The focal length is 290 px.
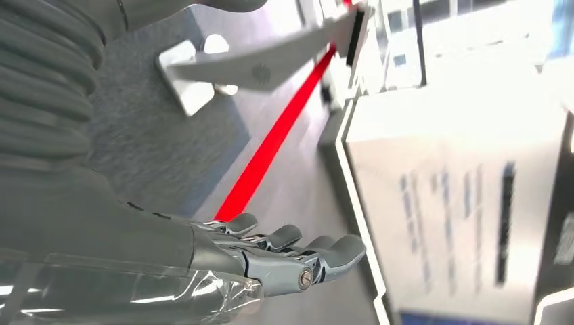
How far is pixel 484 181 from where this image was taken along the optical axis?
2.78 m

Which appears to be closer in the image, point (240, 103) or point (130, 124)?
point (130, 124)

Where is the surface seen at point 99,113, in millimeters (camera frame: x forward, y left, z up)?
(1186, 770, 218)

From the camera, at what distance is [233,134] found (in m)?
1.94

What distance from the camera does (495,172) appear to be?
271.3cm

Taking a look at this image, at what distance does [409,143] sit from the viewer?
115.24 inches

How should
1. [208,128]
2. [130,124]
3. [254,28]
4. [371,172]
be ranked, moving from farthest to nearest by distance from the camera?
[371,172], [254,28], [208,128], [130,124]

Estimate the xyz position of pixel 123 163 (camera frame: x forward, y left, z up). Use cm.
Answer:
(125.0, 70.7, 1.2)

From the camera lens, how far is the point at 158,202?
1.38 metres

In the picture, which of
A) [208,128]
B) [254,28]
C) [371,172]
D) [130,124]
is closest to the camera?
[130,124]

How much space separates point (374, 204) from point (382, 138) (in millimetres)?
792

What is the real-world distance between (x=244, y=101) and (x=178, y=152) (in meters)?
0.75

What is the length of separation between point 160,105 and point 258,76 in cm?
53.2

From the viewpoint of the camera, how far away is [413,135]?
286.9cm

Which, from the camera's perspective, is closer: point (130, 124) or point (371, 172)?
point (130, 124)

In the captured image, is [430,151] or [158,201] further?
[430,151]

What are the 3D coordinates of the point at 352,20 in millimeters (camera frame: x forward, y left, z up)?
(1051, -236, 529)

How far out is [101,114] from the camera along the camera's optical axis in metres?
1.19

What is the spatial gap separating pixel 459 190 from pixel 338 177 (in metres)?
1.23

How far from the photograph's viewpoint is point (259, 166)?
2.397ft

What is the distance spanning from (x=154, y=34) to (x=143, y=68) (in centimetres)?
21.7

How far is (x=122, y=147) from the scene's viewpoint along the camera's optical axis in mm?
1254

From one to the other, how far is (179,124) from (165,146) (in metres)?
0.16
